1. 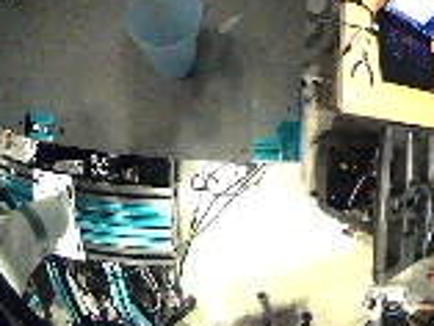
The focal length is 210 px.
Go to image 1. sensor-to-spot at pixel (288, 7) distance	401 mm
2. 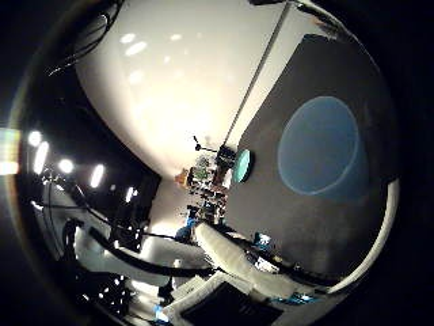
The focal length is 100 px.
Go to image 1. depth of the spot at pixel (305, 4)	402 mm
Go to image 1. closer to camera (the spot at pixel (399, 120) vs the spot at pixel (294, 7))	The spot at pixel (294, 7)
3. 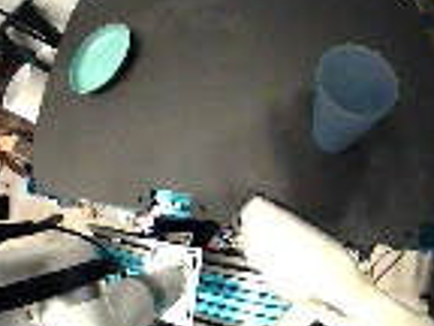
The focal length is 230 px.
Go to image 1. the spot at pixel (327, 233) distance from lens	1436 mm
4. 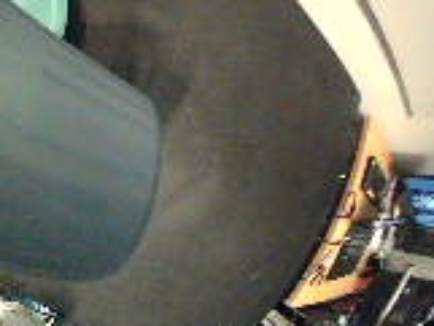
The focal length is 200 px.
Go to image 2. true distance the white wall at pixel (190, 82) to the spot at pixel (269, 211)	1029 mm
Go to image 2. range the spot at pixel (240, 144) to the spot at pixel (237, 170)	396 mm
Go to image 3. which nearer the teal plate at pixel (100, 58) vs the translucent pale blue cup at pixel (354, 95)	The translucent pale blue cup
